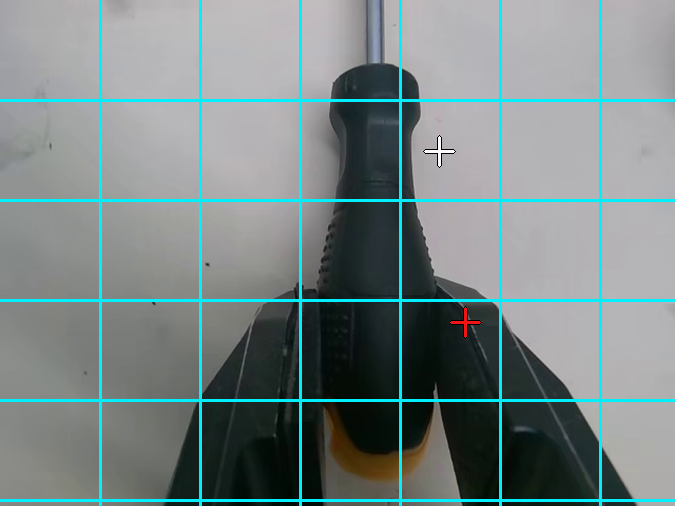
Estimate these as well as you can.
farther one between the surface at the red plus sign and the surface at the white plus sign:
the surface at the white plus sign
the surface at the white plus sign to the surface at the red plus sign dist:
51 millimetres
